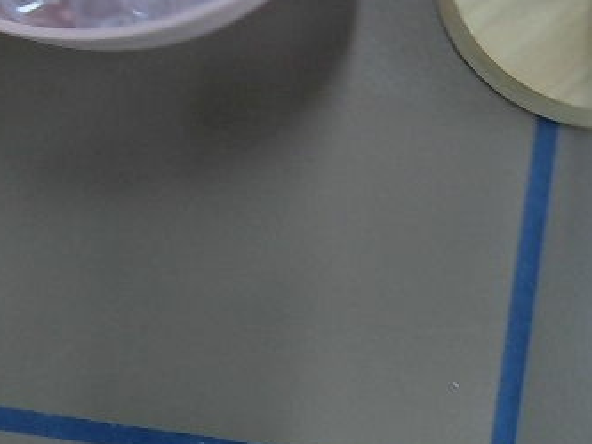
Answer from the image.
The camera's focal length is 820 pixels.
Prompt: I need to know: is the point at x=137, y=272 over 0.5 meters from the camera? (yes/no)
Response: No

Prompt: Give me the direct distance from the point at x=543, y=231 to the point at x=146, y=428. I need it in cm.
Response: approx 18.8 centimeters

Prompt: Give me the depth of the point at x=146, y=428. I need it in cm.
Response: About 34.8 centimeters.

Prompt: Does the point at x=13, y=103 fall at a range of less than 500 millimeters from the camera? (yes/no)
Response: Yes

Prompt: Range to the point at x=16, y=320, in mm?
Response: That's 355 millimeters.

